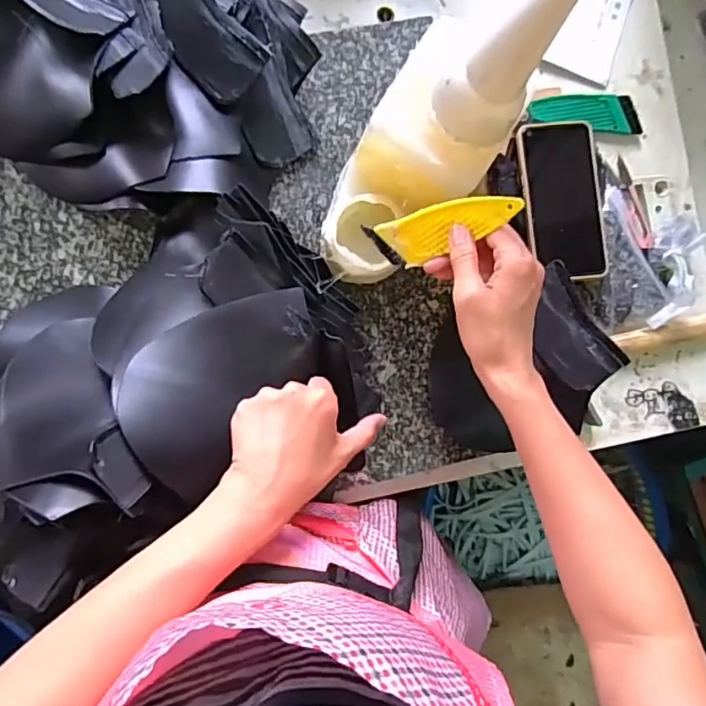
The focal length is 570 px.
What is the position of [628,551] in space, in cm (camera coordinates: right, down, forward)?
(18.4, 13.3, 37.7)

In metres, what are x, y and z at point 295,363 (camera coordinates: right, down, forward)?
(-0.048, 0.009, 0.477)

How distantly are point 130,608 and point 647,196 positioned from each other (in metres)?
0.622

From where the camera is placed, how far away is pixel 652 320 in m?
0.597

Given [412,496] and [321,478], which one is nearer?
[321,478]

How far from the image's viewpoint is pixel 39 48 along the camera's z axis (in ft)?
1.612

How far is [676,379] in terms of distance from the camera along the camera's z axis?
618mm

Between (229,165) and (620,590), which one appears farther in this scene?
(229,165)

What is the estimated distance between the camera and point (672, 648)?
345 millimetres

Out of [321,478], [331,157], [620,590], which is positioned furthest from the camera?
[331,157]

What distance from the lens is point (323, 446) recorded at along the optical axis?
0.424 metres

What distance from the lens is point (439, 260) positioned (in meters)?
0.459

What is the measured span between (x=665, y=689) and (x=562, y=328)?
32.0cm

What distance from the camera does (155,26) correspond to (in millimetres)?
491

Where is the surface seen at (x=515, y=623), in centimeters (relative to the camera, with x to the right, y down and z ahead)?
(31.6, 52.6, 110.1)

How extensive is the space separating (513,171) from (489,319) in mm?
242

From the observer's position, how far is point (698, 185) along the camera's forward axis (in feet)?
2.197

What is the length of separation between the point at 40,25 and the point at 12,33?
2.5 centimetres

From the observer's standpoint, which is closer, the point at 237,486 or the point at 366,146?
the point at 237,486

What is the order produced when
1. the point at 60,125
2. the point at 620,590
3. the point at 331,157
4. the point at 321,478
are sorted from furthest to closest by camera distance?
the point at 331,157 → the point at 60,125 → the point at 321,478 → the point at 620,590

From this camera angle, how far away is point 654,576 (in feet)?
1.235

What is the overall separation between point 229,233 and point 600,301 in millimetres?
382

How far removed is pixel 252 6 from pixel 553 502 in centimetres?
48.9
